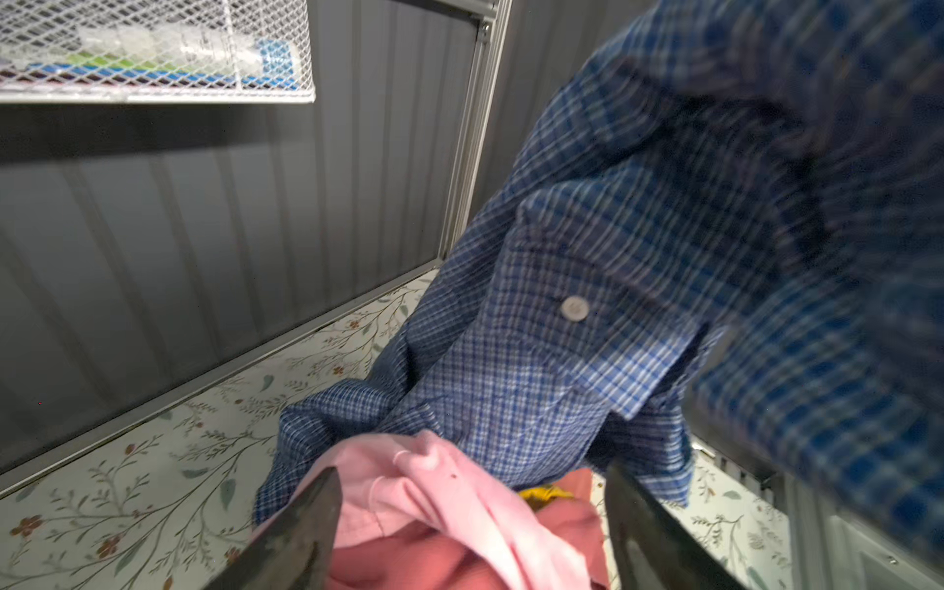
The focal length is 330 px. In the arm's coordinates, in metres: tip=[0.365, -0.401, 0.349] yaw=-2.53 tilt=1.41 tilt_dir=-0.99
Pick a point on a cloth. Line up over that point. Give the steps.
Cloth: at (673, 210)
Going straight down, the gripper lands: below the image
Error right in the image ≈ 0.052 m
Error up in the image ≈ 0.051 m
Image right, in the arm's axes = (cos(yaw), sin(yaw)) = (cos(-2.53), sin(-2.53)) = (-0.819, -0.574)
Image up, in the arm's axes = (-sin(yaw), cos(yaw)) = (0.574, -0.819)
Move = error right × image right + error up × image up = 0.052 × (-0.819, -0.574) + 0.051 × (0.574, -0.819) = (-0.013, -0.072) m
Goal = tip + move = (0.365, -0.401) + (-0.013, -0.072) = (0.352, -0.473) m
Distance to move = √((-0.013)² + (-0.072)²) = 0.073 m
Lined up before moving (within 0.02 m)? 0.073 ≥ 0.02, so no
